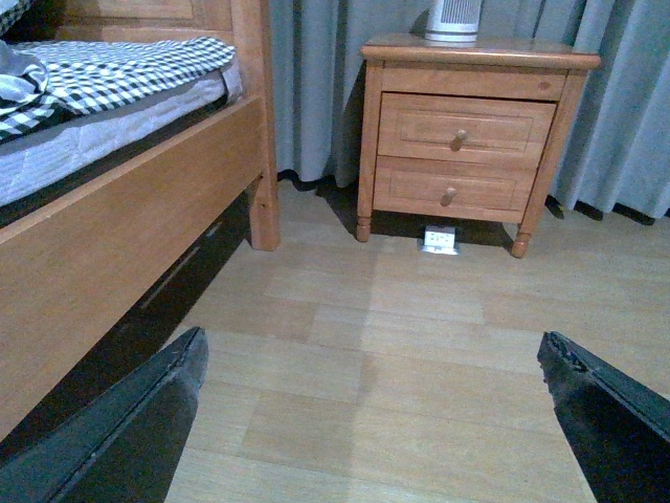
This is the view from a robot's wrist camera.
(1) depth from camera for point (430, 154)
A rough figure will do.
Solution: 97cm.
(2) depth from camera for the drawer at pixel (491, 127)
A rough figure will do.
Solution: 92cm.
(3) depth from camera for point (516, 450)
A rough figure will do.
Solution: 63cm.
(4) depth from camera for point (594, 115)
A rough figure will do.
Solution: 110cm.
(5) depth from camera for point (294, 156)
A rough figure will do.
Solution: 133cm.
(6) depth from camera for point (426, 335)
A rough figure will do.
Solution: 85cm.
